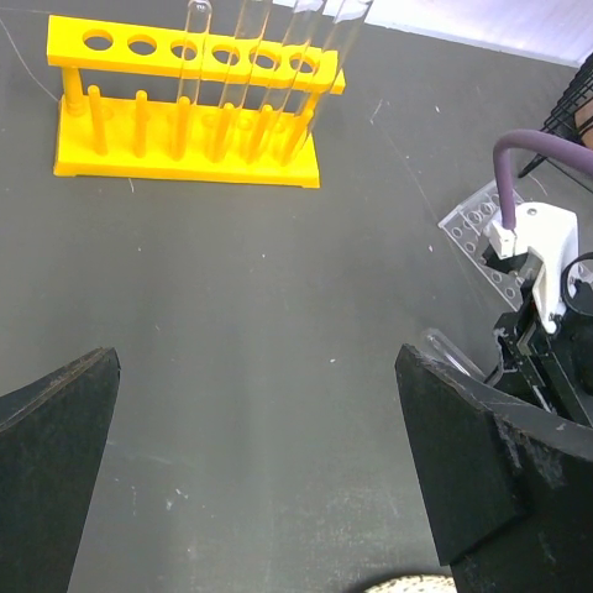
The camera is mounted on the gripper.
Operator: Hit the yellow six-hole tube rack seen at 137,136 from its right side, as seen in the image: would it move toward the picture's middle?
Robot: no
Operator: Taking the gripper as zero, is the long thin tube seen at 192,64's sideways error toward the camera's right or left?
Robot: left
